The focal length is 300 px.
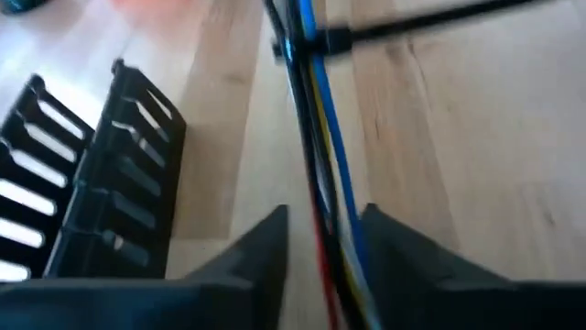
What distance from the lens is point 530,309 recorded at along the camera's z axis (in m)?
0.037

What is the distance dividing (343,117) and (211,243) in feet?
0.265

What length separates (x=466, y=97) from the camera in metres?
0.134

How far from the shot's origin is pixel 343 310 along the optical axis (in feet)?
0.313

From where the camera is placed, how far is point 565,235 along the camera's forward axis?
0.097 metres

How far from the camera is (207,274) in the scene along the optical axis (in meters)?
0.058

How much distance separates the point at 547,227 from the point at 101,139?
0.156m

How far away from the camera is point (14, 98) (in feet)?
0.659

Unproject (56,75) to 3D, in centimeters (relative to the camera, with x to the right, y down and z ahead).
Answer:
(-16.8, -6.5, 20.7)

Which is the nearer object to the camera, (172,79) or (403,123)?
(403,123)

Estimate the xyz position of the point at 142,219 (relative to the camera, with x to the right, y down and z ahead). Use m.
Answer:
(-0.057, 0.019, 0.110)

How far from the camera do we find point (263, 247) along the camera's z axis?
7.1cm

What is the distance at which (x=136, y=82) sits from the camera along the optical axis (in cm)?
12.6

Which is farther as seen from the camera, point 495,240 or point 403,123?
point 403,123

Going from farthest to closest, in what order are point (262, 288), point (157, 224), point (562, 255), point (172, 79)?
point (172, 79) → point (157, 224) → point (562, 255) → point (262, 288)

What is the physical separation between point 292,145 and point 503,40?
0.120 meters

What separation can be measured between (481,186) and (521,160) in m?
0.020

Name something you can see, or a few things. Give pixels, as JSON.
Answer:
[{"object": "cables", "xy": [315, 146]}]
